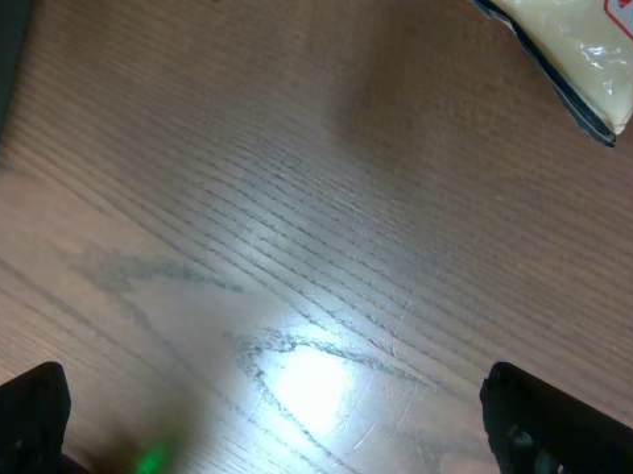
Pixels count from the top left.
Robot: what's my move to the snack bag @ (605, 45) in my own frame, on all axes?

right 10.4 cm; up 6.8 cm; forward 7.2 cm

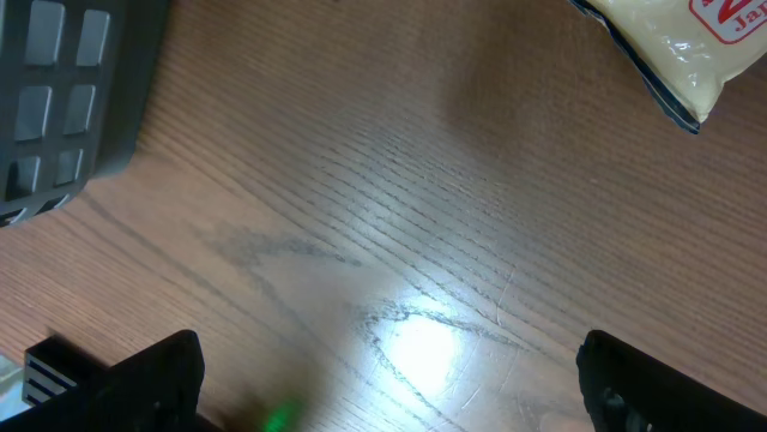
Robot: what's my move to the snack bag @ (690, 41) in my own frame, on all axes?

right 10.4 cm; up 6.8 cm; forward 7.2 cm

